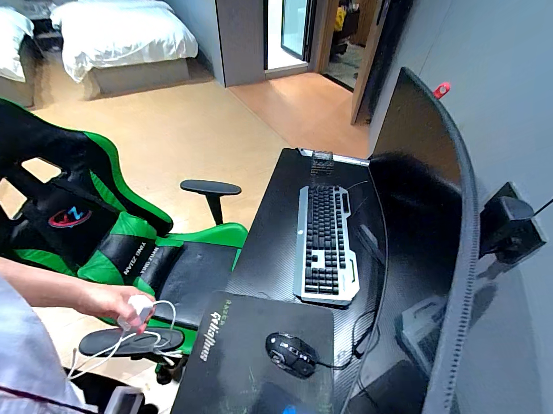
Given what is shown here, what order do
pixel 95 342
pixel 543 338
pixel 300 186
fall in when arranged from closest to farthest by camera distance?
1. pixel 543 338
2. pixel 95 342
3. pixel 300 186

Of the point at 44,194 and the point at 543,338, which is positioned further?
the point at 44,194

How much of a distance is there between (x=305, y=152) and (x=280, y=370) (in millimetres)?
842

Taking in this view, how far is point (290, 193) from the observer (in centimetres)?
100.8

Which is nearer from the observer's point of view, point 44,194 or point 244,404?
point 244,404

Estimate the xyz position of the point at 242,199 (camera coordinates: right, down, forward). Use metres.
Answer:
(-0.256, -0.053, 1.876)

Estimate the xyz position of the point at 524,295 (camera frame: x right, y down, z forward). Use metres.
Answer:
(0.506, 0.180, 0.505)

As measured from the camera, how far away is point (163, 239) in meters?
1.06

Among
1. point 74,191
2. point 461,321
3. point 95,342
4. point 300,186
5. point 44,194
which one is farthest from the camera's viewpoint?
point 300,186

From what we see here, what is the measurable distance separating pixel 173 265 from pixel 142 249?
0.15 metres

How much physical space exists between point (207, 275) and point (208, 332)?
0.44 meters

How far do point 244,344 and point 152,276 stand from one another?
21.55 inches

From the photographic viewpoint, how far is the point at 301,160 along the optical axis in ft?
3.68

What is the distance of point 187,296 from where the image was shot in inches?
38.93

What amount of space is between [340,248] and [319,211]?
16.0 centimetres

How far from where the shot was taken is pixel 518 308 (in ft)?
1.69

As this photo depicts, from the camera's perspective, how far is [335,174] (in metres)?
1.00

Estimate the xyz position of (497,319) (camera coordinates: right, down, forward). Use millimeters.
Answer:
(480, 244, 538)

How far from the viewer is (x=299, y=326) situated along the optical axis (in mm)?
641

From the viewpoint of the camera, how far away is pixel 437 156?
1.08m

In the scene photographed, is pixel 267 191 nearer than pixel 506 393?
No

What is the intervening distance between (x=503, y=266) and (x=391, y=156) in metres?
0.67

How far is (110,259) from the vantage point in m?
0.84
